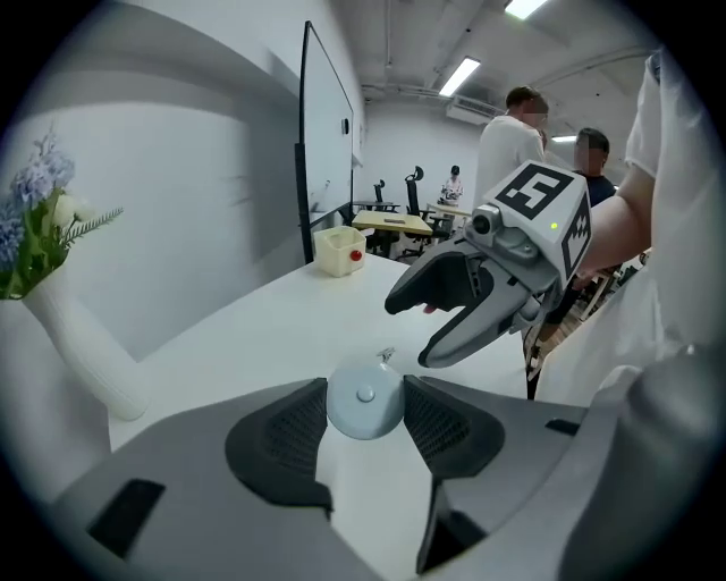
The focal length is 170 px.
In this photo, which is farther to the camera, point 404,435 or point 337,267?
point 337,267

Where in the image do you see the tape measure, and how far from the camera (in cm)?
(365, 406), 8.4 cm

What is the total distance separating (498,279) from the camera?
108 millimetres

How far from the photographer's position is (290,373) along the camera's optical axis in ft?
0.75

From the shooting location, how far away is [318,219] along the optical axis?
30.15 inches

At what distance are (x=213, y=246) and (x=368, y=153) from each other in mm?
4390

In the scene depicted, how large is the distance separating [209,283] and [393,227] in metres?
1.17

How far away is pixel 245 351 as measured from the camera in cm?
25.1

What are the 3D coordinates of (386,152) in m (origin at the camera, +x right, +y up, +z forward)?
(0.562, 3.302, 3.396)

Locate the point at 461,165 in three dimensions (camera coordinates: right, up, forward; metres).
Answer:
(2.377, 3.034, 3.221)

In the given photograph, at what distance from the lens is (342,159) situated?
3.476 ft

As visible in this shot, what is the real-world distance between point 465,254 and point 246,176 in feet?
2.98

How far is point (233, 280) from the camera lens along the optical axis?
2.111ft

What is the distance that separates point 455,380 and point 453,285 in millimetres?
161

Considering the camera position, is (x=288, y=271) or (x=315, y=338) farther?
(x=288, y=271)

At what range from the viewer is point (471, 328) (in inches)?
3.75

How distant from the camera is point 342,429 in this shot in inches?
3.00

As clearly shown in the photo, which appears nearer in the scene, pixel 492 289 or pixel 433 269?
pixel 492 289
